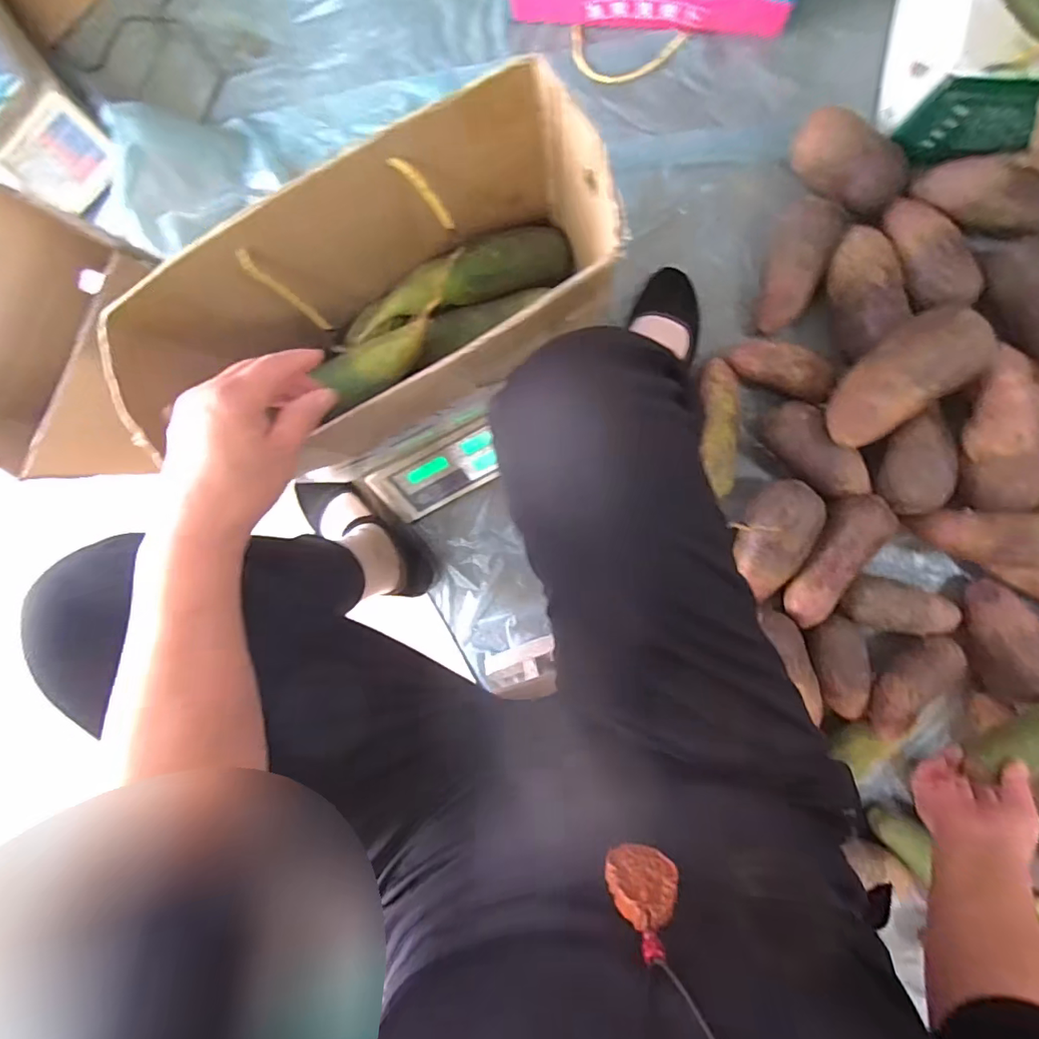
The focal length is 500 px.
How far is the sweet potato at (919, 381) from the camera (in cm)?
53.9
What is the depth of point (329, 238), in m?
0.364
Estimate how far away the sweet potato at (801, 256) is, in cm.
60.7
